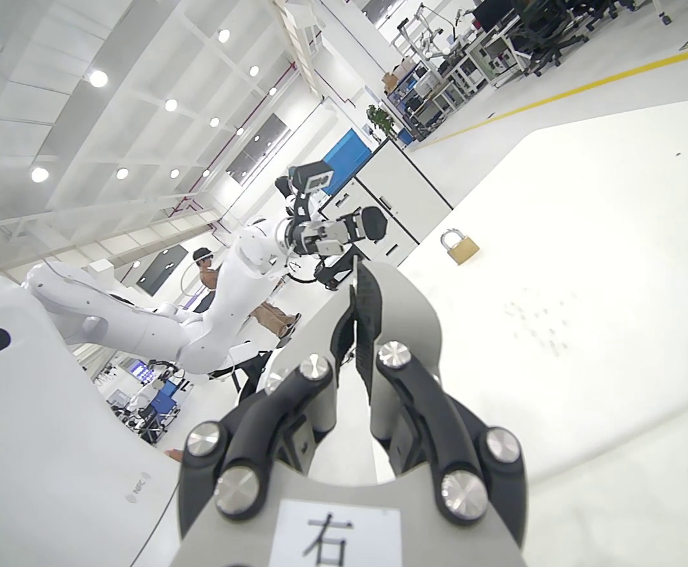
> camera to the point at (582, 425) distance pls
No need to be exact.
Maybe 223 mm.
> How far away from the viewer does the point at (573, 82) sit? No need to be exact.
2599 mm or so.
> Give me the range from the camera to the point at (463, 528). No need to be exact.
54 mm from the camera.
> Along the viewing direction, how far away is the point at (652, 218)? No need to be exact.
Maybe 290 mm.
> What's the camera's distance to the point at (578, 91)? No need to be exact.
Its depth is about 2398 mm.
